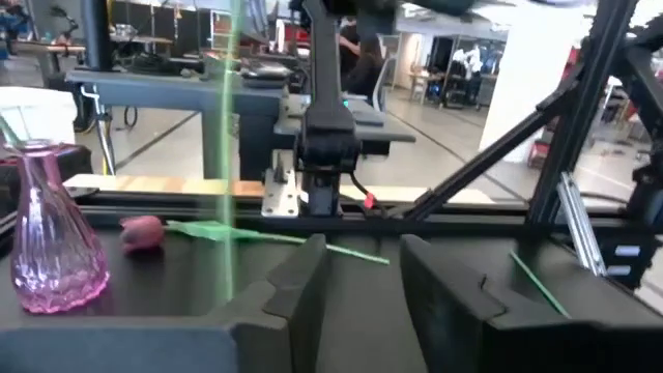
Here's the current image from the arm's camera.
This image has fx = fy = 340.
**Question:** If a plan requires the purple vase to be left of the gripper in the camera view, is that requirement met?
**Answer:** yes

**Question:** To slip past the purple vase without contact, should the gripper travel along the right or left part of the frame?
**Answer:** right

